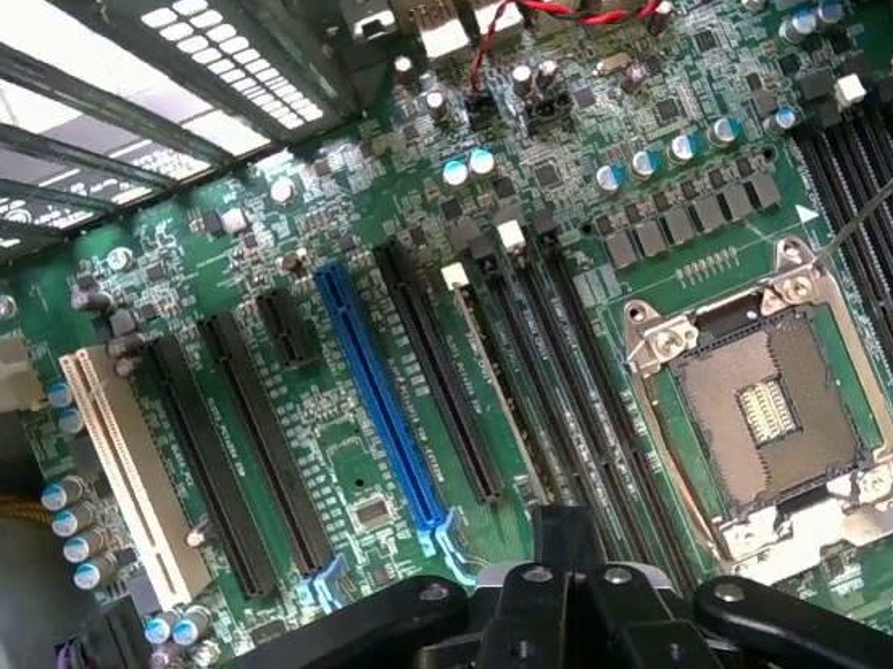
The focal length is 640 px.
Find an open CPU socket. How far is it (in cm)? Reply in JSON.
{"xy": [776, 413], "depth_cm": 21.3}
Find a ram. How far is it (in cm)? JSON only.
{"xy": [490, 379], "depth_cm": 21.1}
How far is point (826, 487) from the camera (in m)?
0.212
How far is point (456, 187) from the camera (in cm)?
20.7
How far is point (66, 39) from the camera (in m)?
0.116
